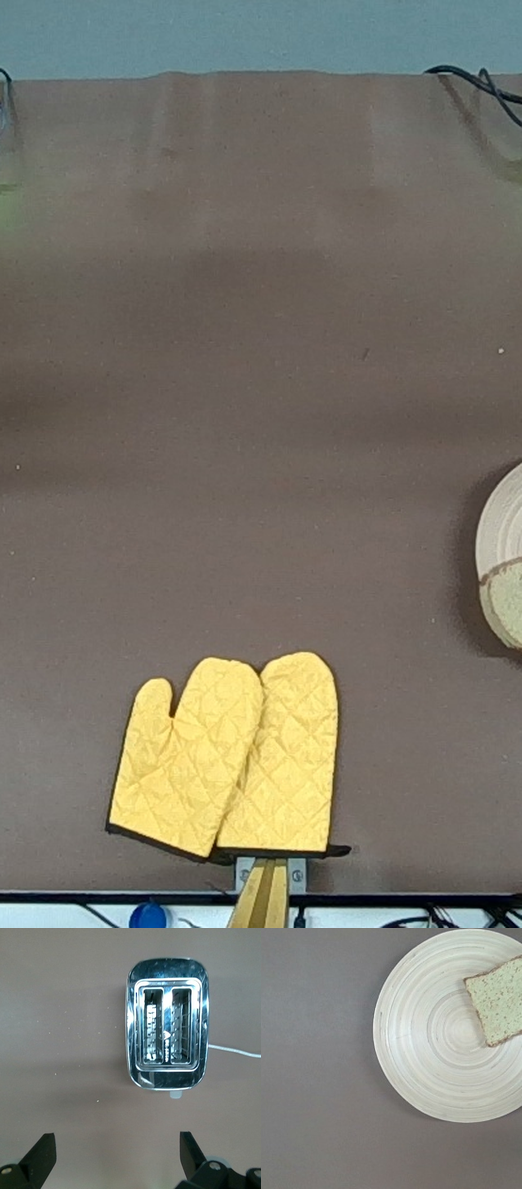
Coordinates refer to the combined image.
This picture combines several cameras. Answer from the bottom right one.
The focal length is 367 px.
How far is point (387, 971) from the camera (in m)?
0.614
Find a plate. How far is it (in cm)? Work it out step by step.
Pixel: (436, 1050)
Edges: (420, 943), (510, 1112)
Apparent size = sqrt((510 - 420)^2 + (1112 - 943)^2) = 191 px
Real size ≈ 31.1 cm
Depth = focal length * real size / apparent size = 367 * 31.1 / 191 = 59.8 cm
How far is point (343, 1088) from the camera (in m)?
0.645
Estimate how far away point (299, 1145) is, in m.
0.662
